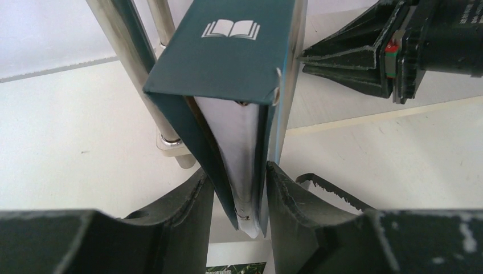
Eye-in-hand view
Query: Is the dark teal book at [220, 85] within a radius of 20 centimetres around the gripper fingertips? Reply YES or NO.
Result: YES
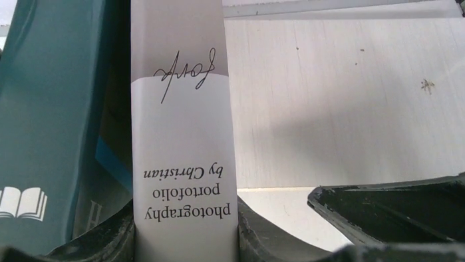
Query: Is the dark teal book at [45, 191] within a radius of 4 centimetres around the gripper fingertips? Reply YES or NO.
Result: NO
